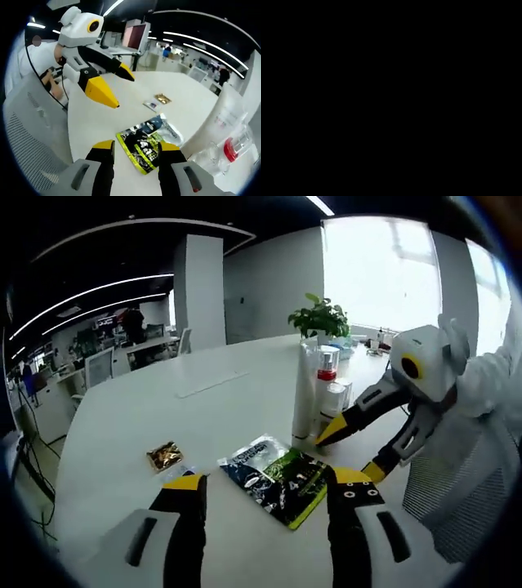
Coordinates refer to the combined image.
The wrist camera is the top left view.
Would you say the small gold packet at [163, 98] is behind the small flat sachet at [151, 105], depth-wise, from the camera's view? yes
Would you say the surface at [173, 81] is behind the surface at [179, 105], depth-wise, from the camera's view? yes
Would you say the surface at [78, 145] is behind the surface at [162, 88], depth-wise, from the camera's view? no
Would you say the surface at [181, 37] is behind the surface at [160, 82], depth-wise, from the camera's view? yes
